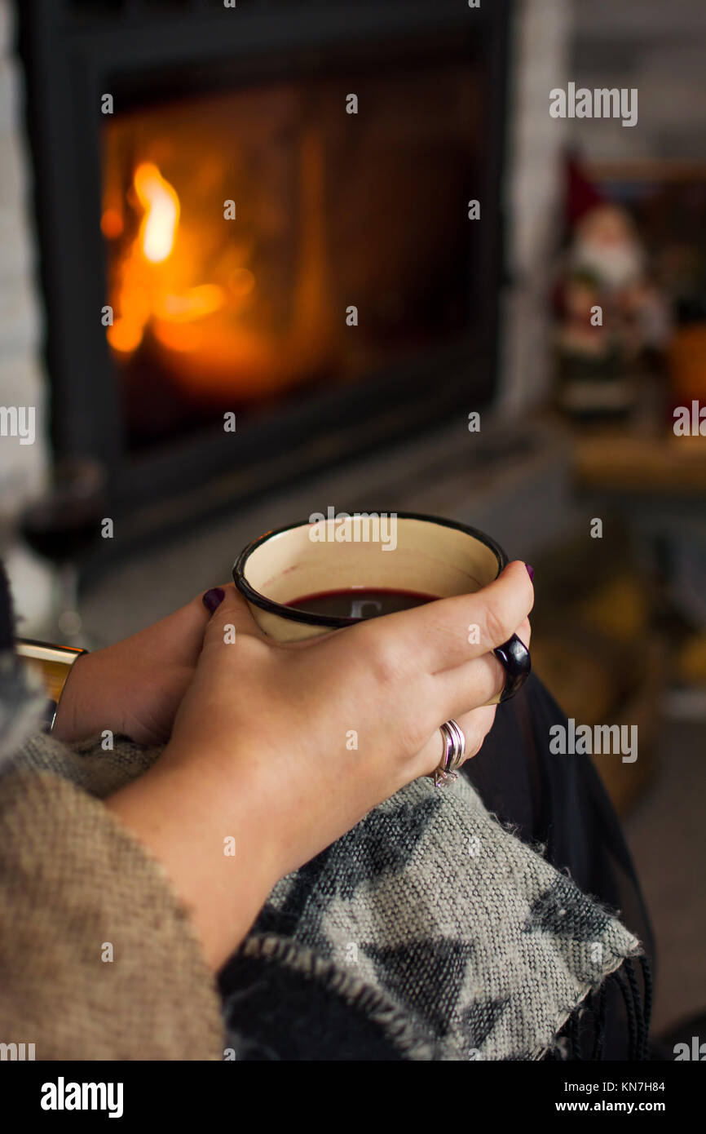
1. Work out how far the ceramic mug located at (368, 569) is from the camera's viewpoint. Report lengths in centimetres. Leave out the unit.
62.7
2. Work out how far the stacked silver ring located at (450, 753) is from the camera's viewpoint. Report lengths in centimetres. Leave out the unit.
58.4
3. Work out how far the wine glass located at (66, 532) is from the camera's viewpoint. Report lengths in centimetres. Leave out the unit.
135.8
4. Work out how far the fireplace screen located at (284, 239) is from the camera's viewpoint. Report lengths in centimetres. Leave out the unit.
176.8
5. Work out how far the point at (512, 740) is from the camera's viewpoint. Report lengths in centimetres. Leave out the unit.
67.5
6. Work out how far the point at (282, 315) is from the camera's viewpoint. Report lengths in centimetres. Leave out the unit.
180.3
